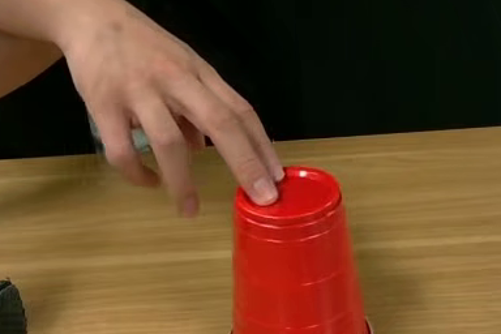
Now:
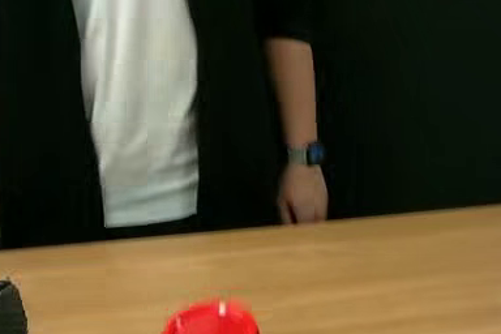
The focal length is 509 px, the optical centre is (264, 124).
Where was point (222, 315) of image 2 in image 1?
[303, 177]
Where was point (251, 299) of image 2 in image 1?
hidden
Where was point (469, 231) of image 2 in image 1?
out of view
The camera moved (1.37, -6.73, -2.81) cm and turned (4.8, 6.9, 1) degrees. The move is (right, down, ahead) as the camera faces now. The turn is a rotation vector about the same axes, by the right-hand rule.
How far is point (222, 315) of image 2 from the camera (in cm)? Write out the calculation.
Match in image 1: (303, 177)
Lens distortion: small
Without the rotation = (303, 177) rotated by (-4.8, -6.9, -1) degrees = (243, 220)
Disparity in y = 220 - 315 = -95 px
Pixels from centre = 220 - 124 = 96 px
Depth = (focal length * move down - pixels from centre * move ahead) / disparity = (509 * (-6.73) - 96 * (-2.81)) / (-95) = (-3425.57 - (-269.76)) / (-95) = -3155.81 / (-95) = 33.2 cm
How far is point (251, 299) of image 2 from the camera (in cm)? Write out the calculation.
Match in image 1: hidden, so can't triangulate
Depth by eye: about 52.9 cm
